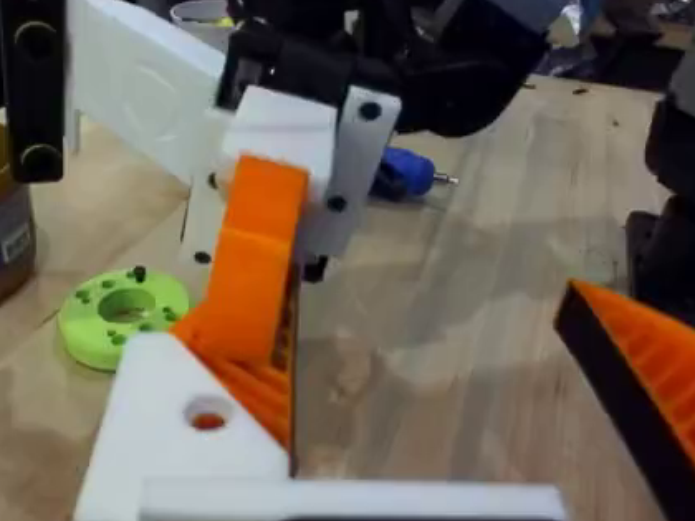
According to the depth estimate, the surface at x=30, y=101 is 27.5 centimeters from the camera.
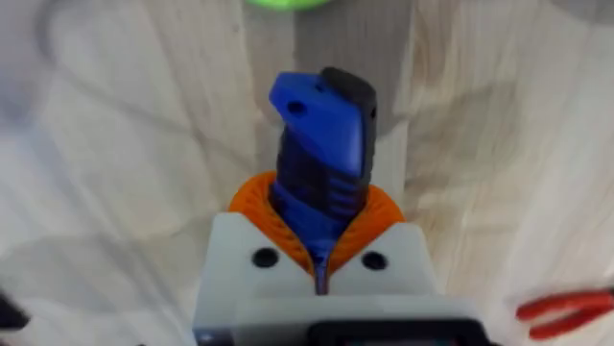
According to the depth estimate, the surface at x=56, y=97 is 21.2 centimeters from the camera.
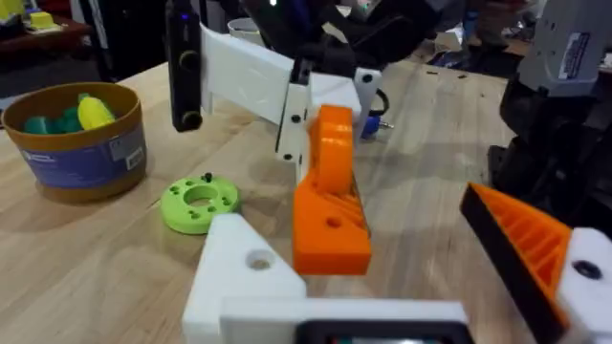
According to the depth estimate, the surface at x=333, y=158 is 19.9 centimeters from the camera.
